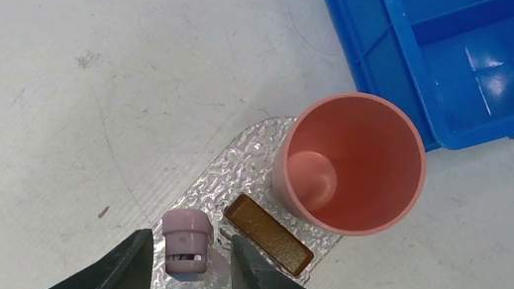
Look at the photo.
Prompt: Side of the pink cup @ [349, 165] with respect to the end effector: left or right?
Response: right

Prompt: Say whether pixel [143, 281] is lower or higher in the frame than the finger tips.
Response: lower

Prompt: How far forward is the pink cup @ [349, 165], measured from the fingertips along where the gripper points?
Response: approximately 0.122 metres

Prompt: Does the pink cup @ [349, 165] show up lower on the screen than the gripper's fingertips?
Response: no

